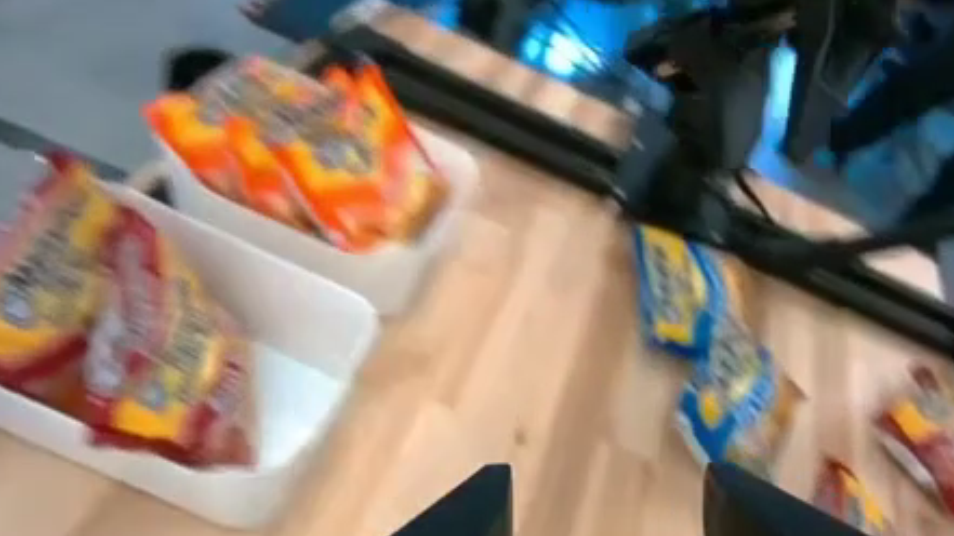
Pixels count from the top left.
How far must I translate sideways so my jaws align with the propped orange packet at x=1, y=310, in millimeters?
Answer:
Left by 267 mm
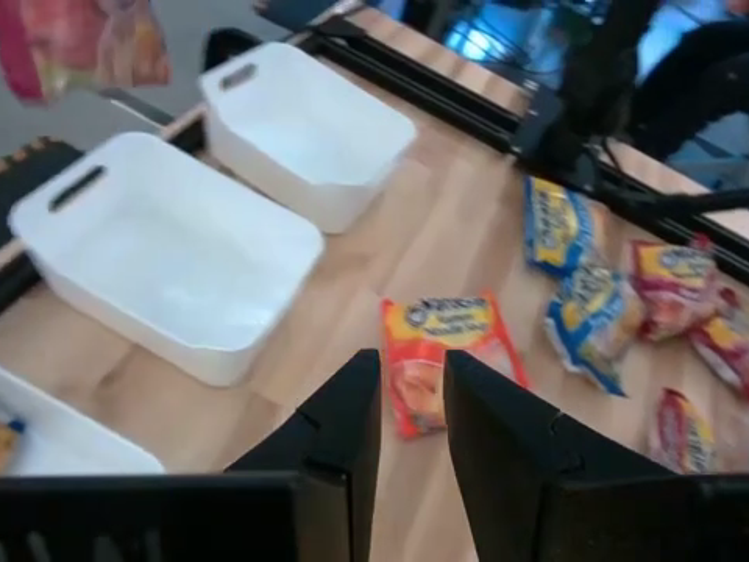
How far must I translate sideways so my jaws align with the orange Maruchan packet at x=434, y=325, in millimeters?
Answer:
Right by 49 mm
